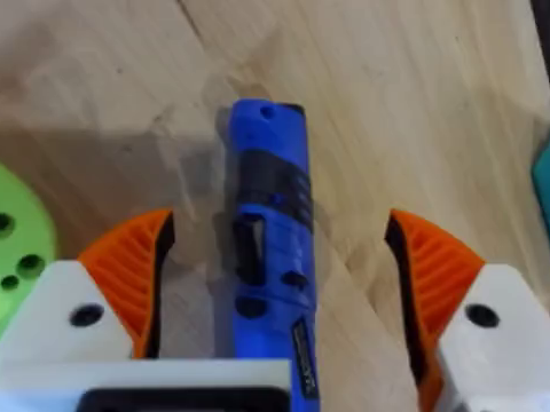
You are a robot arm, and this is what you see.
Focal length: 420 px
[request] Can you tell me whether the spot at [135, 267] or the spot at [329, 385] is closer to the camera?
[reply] spot at [135, 267]
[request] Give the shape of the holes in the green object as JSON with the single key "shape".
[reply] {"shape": "round"}
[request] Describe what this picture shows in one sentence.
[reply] A gripper with orange ribbed fingertips is positioned over a blue and black handheld tool on a wooden surface, with part of a green object with holes at the left edge.
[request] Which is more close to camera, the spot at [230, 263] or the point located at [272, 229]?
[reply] point located at [272, 229]
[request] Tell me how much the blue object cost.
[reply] I can't tell its price from the photo.
